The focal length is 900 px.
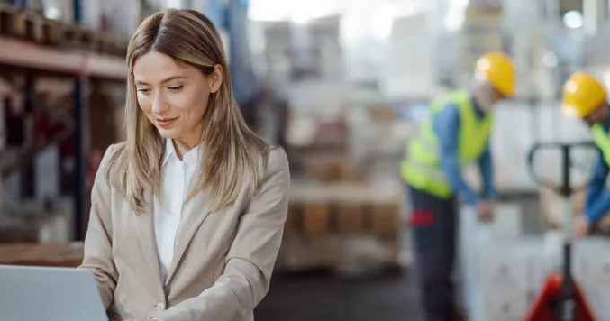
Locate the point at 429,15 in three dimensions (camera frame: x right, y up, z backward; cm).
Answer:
(150, 174, -1074)

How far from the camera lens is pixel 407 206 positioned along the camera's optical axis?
1051 centimetres

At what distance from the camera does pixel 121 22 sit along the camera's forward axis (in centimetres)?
658

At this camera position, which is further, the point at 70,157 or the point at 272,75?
the point at 272,75

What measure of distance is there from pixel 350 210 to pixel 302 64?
2648mm

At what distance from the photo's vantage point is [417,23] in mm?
9840

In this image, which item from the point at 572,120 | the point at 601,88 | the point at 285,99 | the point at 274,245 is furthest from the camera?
the point at 285,99

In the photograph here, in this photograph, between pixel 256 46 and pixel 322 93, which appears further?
pixel 256 46

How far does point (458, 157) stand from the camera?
5904mm

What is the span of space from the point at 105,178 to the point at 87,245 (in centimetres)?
17

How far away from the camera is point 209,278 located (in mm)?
2129

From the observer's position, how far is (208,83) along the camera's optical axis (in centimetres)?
213

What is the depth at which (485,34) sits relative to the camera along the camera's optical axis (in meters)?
8.82

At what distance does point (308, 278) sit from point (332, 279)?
0.22 m

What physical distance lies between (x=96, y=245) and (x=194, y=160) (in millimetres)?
317

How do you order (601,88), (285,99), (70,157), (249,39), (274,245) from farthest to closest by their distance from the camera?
(249,39)
(285,99)
(70,157)
(601,88)
(274,245)

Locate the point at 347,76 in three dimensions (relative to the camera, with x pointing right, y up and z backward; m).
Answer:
(0.51, 1.02, -10.87)

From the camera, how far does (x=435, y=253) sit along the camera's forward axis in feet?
19.3

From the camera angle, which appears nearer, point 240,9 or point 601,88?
point 601,88

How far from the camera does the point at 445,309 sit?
19.1 ft

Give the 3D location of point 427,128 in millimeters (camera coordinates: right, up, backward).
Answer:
(818, 213, -5977)

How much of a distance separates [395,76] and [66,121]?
3.80 metres

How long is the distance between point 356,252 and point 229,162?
618 centimetres
